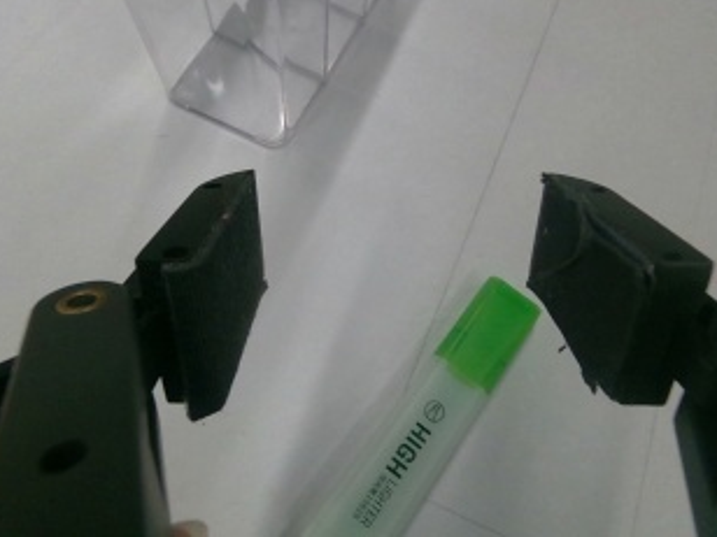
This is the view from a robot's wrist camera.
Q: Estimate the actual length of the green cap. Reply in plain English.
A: The longest visible dimension of the green cap is 4.0 centimeters.
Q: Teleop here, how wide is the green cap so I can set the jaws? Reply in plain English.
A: The real width of the green cap is roughly 2.3 centimeters.
